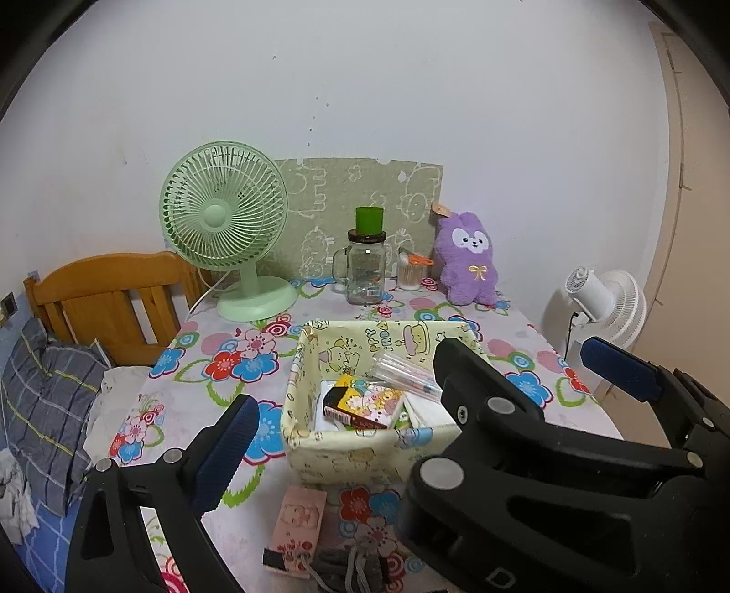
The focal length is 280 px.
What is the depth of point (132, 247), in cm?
53.5
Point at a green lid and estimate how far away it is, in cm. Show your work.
Position in the image: (368, 217)
Edge pixels: (369, 206), (369, 235)
Size in the image = 235 − 206 = 29 px
Real size ≈ 5.2 cm
Distance from the camera = focal length × real size ÷ size in the image = 280 × 5.2 ÷ 29 = 50.2 cm
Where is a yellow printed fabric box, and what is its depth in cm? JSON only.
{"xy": [331, 349], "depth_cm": 32.9}
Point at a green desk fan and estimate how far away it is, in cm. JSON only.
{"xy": [224, 200], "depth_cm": 34.0}
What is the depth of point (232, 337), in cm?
44.6
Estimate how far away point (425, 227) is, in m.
0.636
